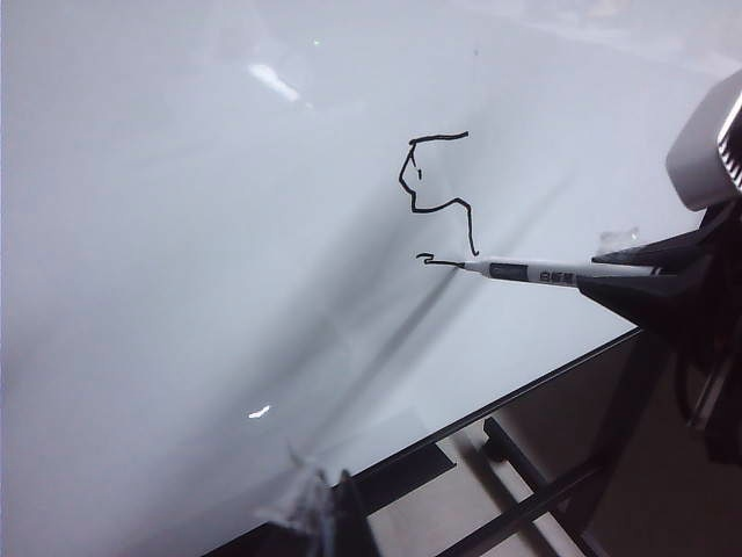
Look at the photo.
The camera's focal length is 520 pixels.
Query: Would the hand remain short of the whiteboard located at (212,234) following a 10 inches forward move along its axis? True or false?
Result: false
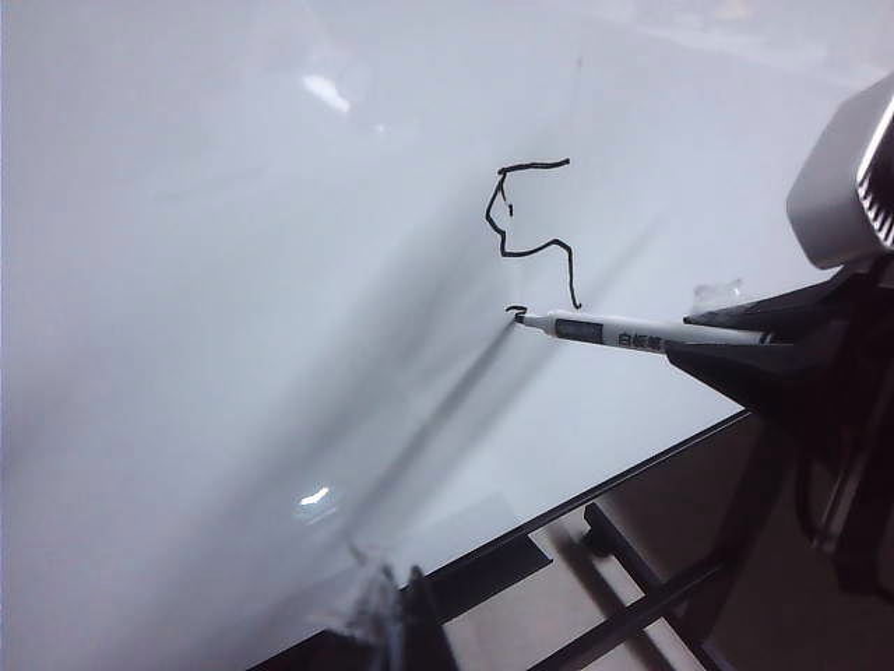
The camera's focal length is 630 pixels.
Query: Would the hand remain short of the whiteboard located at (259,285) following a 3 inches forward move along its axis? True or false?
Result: true
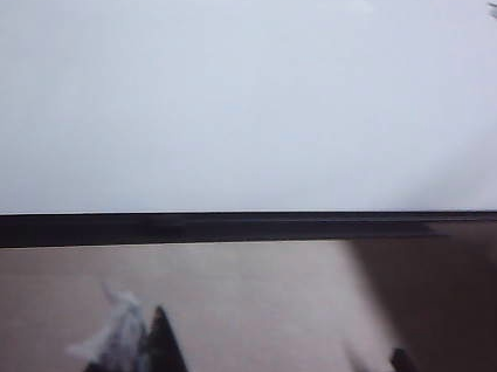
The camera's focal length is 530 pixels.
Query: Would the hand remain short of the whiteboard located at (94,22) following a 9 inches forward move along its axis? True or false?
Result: true
